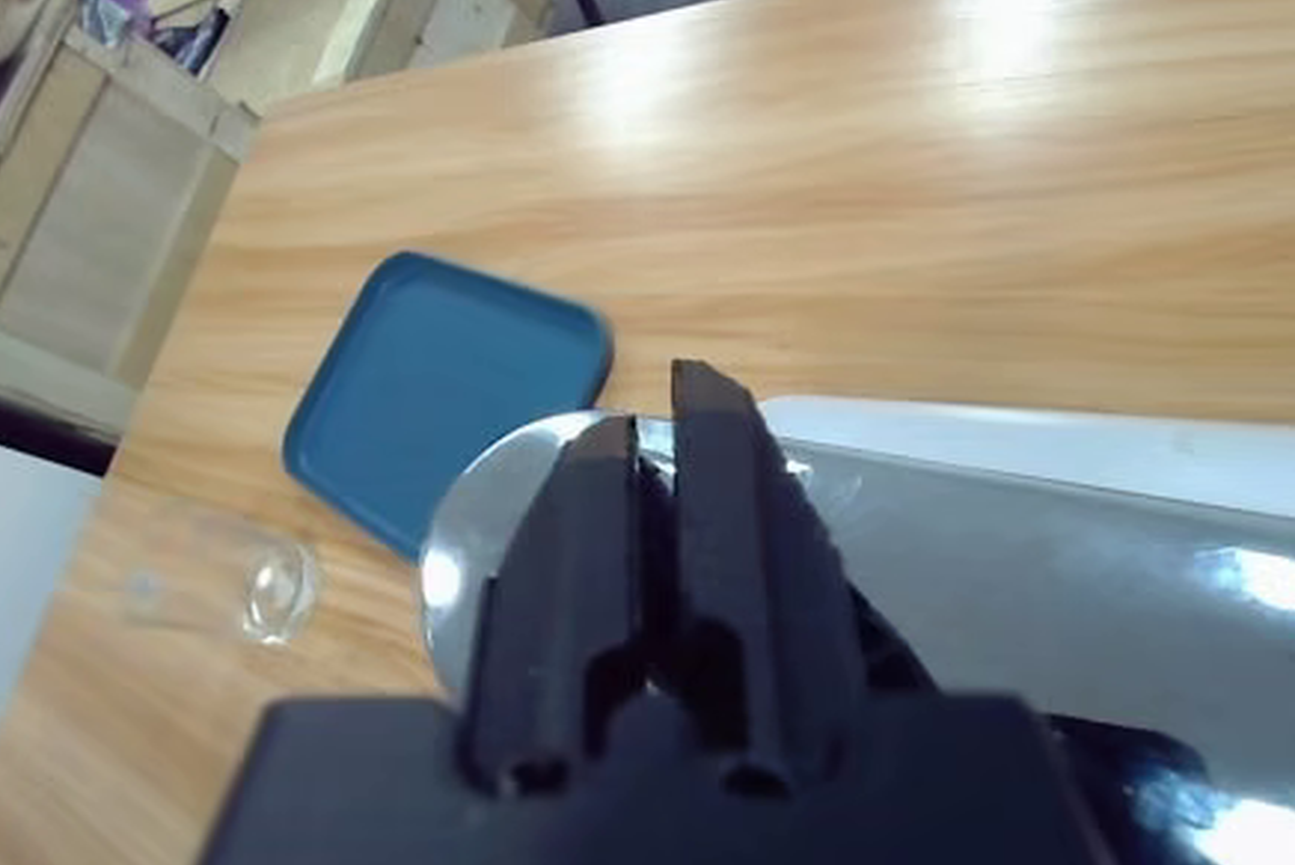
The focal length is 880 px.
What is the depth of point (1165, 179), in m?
0.333
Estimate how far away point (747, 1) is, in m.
0.489
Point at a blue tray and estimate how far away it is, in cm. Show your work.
Position in the image: (449, 358)
Endpoints: (372, 530), (513, 282)
Size in the image = √((513 − 372)² + (530 − 282)²) = 285 px
True size ≈ 16.6 cm
Depth = focal length × true size ÷ size in the image = 880 × 16.6 ÷ 285 = 51.3 cm
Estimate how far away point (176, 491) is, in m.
0.651
